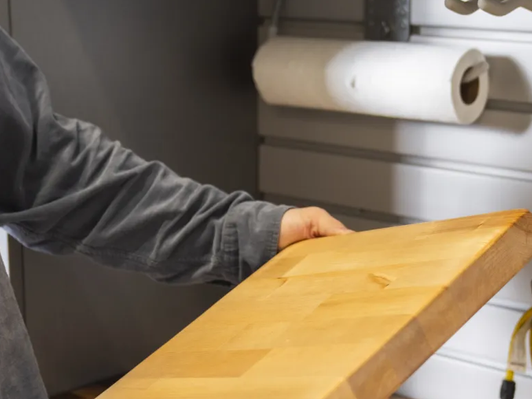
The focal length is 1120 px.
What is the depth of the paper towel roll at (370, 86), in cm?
150.4
